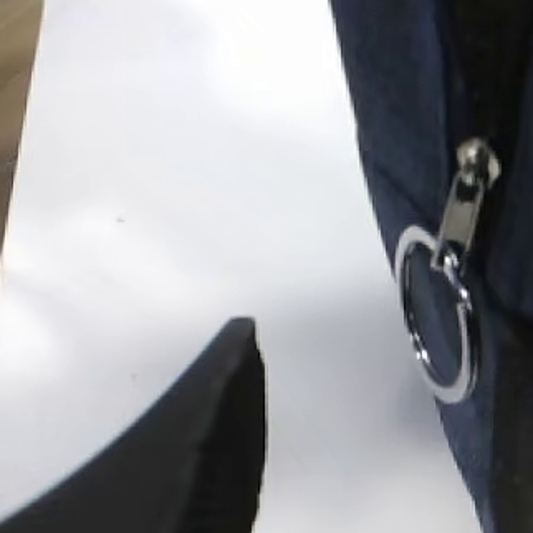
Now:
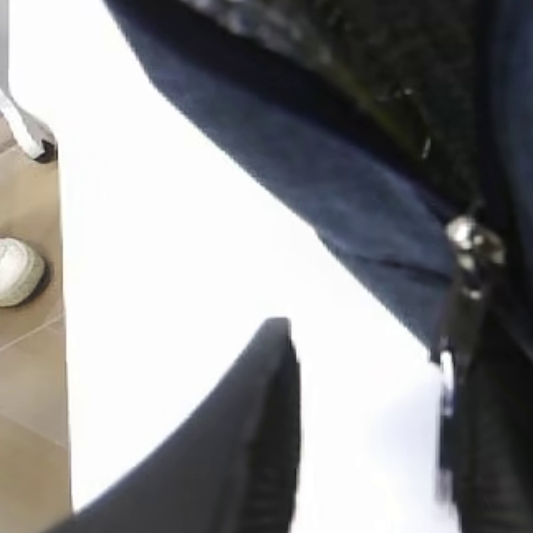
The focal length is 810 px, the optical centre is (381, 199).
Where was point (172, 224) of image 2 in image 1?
[155, 102]
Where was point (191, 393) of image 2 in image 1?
[141, 254]
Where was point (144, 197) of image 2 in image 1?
[130, 70]
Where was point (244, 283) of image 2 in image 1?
[216, 174]
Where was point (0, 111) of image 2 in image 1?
out of view
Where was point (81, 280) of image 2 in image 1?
[47, 124]
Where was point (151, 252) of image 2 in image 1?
[127, 120]
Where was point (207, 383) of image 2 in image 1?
[160, 249]
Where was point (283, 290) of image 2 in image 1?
[254, 191]
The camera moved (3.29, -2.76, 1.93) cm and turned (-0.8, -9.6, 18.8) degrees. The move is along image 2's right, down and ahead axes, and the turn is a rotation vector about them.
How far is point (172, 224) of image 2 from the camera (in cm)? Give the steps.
Same point in image 1: (155, 102)
Lens distortion: small
Without the rotation = (155, 102) rotated by (0.8, 9.6, -18.8) degrees = (273, 148)
Shift in x = 273 - 172 = 101 px
Pixels from centre = 273 - 381 = -108 px
Depth = (focal length * move right - pixels from centre * move ahead) / shift = (810 * 3.29 - (-108) * 1.93) / 101 = (2664.9 - (-208.44)) / 101 = 2873.34 / 101 = 28.4 cm
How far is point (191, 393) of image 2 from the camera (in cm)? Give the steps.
Same point in image 1: (141, 254)
Lens distortion: small
Without the rotation = (141, 254) rotated by (0.8, 9.6, -18.8) degrees = (308, 292)
Shift in x = 308 - 191 = 117 px
Pixels from centre = 308 - 381 = -73 px
Depth = (focal length * move right - pixels from centre * move ahead) / shift = (810 * 3.29 - (-73) * 1.93) / 117 = (2664.9 - (-140.89)) / 117 = 2805.79 / 117 = 24.0 cm
